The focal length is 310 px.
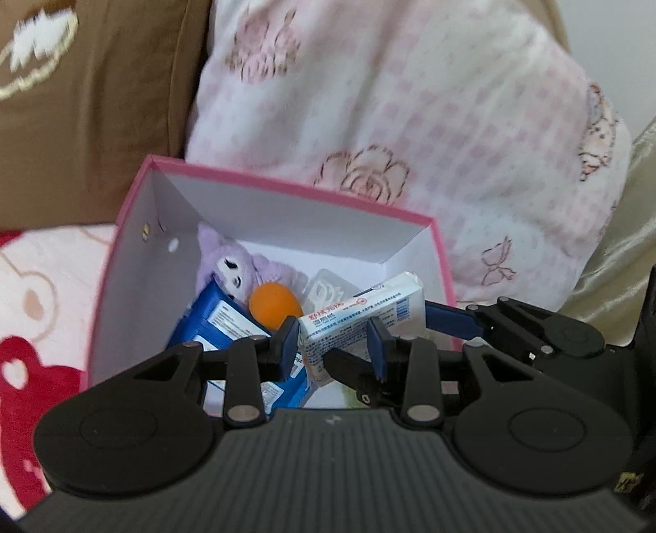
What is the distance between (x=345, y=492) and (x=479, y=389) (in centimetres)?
4.5

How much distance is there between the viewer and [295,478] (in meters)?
0.043

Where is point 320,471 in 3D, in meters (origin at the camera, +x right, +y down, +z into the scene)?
(-0.002, 0.039, 0.045)

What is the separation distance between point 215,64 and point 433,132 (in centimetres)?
22.4

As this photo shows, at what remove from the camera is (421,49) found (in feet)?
0.736

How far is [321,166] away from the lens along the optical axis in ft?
0.965

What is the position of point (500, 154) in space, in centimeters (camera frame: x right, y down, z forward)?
(18.7, -11.0, 29.0)

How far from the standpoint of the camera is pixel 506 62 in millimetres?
226

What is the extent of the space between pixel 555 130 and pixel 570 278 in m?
0.263

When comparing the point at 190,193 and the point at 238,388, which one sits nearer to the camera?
the point at 238,388

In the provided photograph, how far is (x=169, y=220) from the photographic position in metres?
0.287

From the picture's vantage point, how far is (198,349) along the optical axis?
0.088 meters

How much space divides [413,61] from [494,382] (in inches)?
10.55

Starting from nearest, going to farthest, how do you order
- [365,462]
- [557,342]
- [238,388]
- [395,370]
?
[365,462] → [238,388] → [395,370] → [557,342]

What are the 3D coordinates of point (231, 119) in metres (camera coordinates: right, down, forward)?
(-0.093, -0.124, 0.255)

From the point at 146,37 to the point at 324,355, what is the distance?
0.960ft

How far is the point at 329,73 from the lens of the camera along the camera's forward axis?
233mm

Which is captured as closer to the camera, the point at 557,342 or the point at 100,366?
the point at 557,342

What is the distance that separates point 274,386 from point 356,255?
0.187 meters

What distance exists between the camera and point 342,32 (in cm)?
20.7

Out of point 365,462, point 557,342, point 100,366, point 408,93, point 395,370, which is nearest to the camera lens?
point 365,462

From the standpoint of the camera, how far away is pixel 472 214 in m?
0.338

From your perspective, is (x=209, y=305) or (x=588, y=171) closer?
(x=209, y=305)
